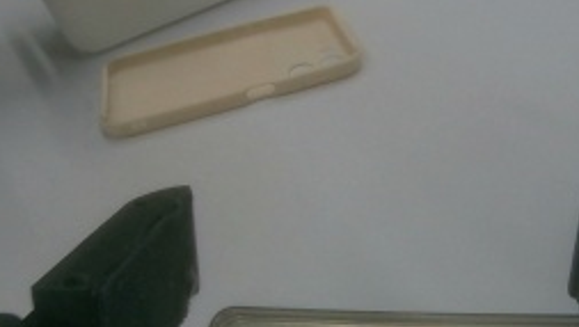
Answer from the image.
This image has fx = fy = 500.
Would pixel (575, 142) be farther from the viewpoint than pixel (445, 8)? True or false? False.
Would you say pixel (568, 184) lies more than 0.13 meters from where the camera is? True or false? True.
closest to cam between pixel (328, 74) and pixel (564, 289)? I'd say pixel (564, 289).
